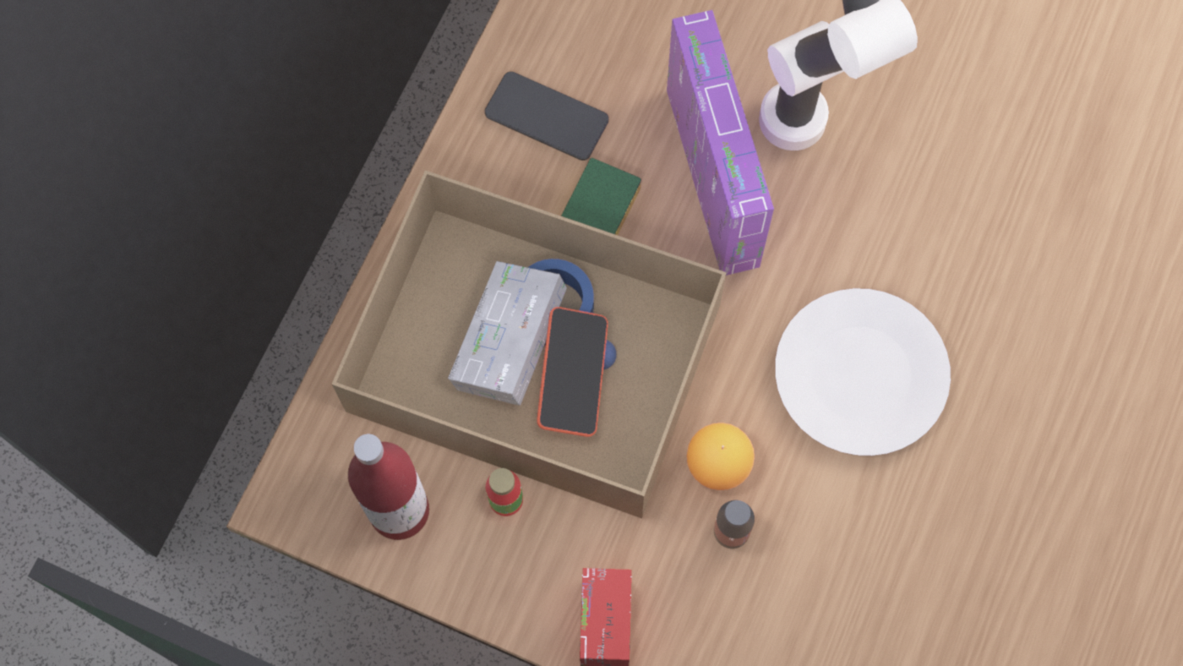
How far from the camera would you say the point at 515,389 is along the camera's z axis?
2076 mm

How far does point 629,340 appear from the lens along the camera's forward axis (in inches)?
86.82

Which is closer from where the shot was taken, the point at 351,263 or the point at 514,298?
the point at 514,298

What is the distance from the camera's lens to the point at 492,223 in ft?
7.331

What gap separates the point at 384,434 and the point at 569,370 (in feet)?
0.841

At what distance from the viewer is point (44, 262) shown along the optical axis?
207.6 centimetres

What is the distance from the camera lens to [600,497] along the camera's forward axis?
6.912 ft

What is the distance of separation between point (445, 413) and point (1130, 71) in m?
1.036

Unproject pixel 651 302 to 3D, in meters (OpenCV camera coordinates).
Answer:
(0.078, -0.040, 2.222)

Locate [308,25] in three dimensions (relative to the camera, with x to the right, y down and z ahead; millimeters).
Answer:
(-429, -464, 2591)

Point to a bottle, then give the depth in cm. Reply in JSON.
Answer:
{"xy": [504, 492], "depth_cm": 204.3}

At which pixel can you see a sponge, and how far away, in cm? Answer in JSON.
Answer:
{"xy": [602, 197], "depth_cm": 223.9}

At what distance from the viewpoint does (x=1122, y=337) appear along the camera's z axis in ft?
7.235

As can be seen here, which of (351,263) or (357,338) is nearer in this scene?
(357,338)

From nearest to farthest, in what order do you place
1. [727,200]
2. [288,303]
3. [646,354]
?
[727,200] → [646,354] → [288,303]

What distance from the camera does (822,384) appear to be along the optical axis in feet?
7.162

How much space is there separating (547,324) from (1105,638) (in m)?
0.780

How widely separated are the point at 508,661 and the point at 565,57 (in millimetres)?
1048

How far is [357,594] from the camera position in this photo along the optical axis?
9.425ft
